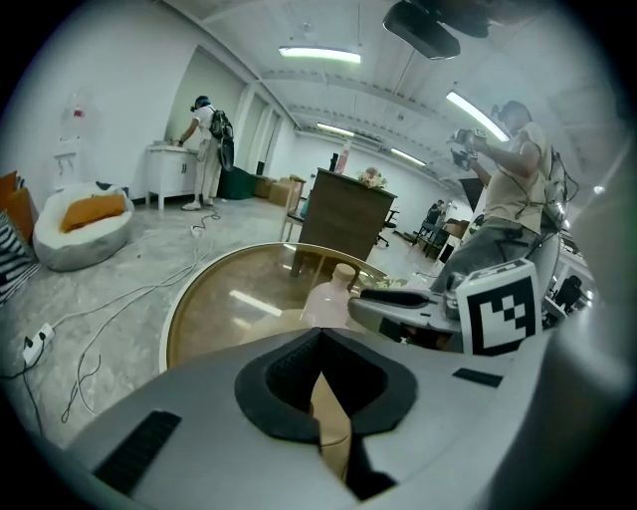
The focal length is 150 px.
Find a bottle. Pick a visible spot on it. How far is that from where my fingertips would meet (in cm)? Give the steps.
Where the fingertips would meet: pixel (329, 323), depth ≈ 11.0 cm
Bottle: pixel (325, 299), depth ≈ 22.7 cm
Ahead = object depth - fingertip depth = 22.7 - 11.0 = 11.7 cm
Right of the fingertips ≈ 0.2 cm
Down from the fingertips ≈ 1.7 cm
Distance = √(ahead² + right² + down²) = √(11.7² + 0.2² + 1.7²) = 11.8 cm
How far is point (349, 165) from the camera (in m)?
4.622
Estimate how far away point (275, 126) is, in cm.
364.9
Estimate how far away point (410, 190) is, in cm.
465.3
